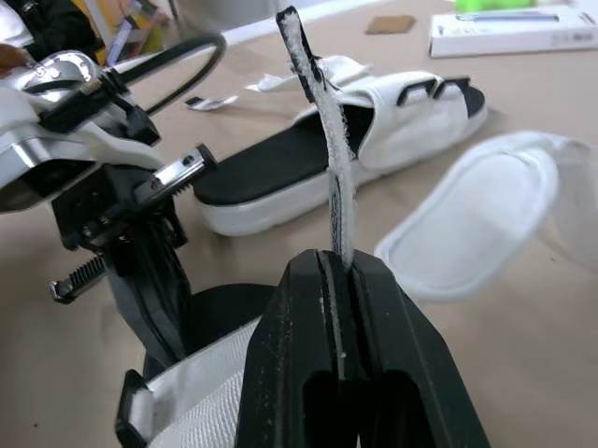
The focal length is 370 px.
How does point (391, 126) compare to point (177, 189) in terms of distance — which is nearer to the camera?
point (177, 189)

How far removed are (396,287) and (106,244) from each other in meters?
0.15

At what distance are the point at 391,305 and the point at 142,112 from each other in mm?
207

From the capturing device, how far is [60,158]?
0.14 meters

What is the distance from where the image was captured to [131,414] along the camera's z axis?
116 millimetres

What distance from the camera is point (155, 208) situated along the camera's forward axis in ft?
0.60

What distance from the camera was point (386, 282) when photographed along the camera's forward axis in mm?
73

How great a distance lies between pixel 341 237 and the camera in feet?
0.29

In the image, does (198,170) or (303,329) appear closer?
(303,329)

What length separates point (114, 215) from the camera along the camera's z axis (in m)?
0.17

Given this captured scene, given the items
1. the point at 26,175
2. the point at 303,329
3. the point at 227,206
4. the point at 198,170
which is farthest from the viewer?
the point at 227,206

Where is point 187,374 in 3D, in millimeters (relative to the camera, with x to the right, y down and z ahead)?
(-41, 53, 133)

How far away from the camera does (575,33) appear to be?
0.38 m

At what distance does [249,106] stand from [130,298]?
0.30 m

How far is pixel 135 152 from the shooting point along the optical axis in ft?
0.62

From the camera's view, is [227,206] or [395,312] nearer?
[395,312]

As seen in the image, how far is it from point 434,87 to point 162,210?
0.643ft

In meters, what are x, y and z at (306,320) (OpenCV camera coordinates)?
(0.001, 0.016, 0.063)

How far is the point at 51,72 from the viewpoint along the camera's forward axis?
191 millimetres

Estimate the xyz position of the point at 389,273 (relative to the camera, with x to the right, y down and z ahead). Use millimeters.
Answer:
(18, 10, 76)

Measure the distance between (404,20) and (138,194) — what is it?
55.9 centimetres

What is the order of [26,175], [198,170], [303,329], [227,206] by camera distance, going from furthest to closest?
[227,206] > [198,170] > [26,175] > [303,329]
